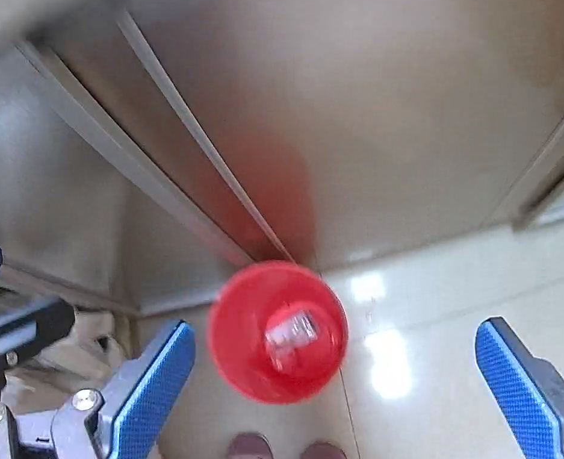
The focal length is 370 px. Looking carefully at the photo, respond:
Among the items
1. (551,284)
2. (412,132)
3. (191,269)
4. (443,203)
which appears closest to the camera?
(412,132)

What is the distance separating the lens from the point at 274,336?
733mm

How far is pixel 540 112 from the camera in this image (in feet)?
0.991

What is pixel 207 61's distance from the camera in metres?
0.204

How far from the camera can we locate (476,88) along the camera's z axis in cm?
26.2

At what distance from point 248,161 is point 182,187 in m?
0.073

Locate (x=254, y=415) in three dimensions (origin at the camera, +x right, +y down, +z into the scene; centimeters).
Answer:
(-6.8, 39.3, 71.2)

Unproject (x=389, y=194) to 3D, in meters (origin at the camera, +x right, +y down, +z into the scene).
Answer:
(0.134, -0.044, 0.448)

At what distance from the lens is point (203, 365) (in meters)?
0.769

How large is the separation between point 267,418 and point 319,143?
2.021ft

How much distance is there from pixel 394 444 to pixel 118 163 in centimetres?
70.1

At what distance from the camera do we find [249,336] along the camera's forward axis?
0.681 meters

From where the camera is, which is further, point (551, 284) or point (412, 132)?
point (551, 284)

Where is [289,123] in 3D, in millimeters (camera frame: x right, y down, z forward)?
(5, -84, 283)

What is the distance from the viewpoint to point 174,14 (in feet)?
0.543

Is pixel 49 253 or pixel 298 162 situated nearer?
pixel 298 162

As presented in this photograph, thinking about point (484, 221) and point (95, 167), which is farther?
point (484, 221)

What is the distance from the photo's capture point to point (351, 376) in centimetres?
69.9

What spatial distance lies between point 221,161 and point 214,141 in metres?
0.030

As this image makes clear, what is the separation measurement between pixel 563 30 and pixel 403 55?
13.8 cm

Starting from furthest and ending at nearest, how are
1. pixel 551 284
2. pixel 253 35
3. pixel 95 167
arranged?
pixel 551 284 > pixel 95 167 > pixel 253 35

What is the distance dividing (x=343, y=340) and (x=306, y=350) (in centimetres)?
21.8

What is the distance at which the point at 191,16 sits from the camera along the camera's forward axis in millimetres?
169
